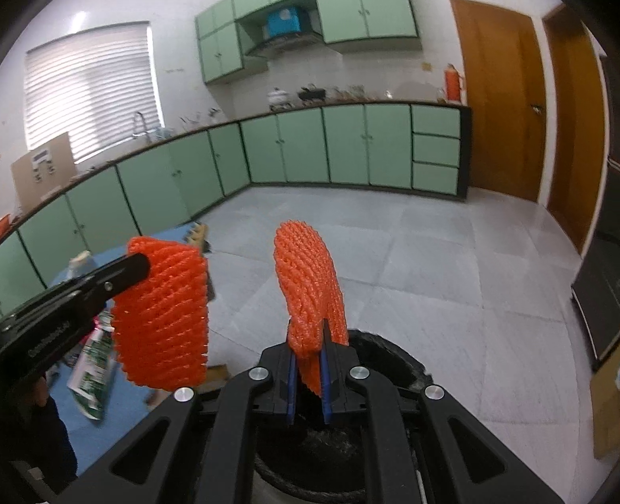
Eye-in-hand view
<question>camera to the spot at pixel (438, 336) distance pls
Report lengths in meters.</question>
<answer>~0.76 m</answer>
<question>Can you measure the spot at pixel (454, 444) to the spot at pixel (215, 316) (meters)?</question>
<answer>~1.07 m</answer>
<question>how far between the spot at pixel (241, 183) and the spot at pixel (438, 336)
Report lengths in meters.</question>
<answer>~2.33 m</answer>
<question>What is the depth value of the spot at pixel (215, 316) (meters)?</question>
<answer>~0.99 m</answer>
